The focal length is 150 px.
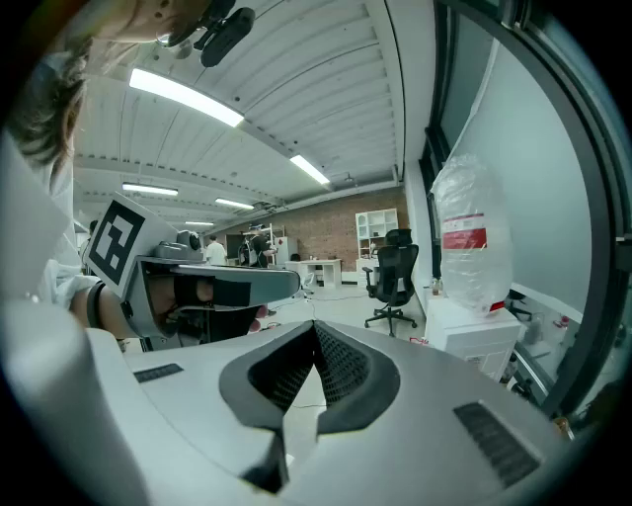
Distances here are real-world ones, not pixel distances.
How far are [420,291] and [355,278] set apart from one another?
6.412 feet

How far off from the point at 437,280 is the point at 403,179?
9.278 feet

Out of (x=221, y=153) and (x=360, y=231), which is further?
(x=360, y=231)

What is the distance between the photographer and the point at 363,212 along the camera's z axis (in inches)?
146.62

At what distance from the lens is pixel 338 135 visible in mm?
2110

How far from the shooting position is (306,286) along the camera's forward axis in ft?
12.876

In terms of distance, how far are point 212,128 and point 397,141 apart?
2.989 metres

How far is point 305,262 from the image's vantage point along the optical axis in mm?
4259

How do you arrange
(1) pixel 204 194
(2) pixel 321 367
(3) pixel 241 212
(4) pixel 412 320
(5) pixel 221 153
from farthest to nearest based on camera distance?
(3) pixel 241 212
(1) pixel 204 194
(5) pixel 221 153
(4) pixel 412 320
(2) pixel 321 367

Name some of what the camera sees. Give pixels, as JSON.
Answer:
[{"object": "dispenser", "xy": [474, 341]}]

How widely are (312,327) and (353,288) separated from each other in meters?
3.774

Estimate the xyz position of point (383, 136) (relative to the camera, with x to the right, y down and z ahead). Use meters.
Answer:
(1.160, -1.915, 2.091)

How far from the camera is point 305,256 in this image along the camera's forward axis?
478.0 centimetres

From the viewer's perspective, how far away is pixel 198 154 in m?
2.000

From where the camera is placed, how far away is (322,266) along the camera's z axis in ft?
14.068

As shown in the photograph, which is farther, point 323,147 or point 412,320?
point 323,147

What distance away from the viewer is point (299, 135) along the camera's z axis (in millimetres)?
2070

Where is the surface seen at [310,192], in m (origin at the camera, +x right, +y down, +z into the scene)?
(-0.174, -1.738, 4.468)
